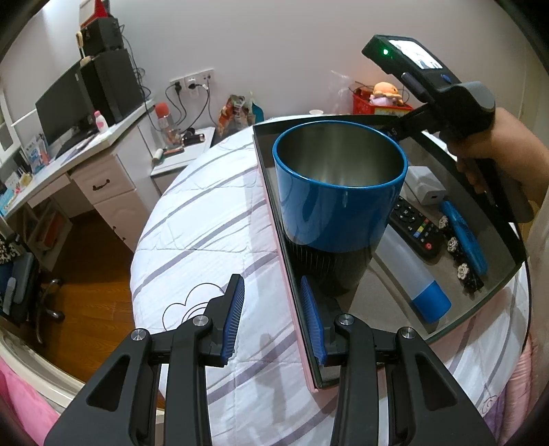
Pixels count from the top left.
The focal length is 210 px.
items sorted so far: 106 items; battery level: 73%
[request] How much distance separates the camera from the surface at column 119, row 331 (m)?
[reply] 0.791 m.
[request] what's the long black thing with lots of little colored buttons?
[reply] it's a remote control.
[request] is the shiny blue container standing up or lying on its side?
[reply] it's standing upright.
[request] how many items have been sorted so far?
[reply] 106 items have been sorted so far.
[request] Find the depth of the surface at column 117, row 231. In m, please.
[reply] 0.890 m.
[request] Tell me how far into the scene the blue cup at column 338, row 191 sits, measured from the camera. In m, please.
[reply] 0.075 m.
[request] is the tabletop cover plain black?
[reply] no, it's white with grayish lines on it.
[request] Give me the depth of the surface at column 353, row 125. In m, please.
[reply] 0.105 m.
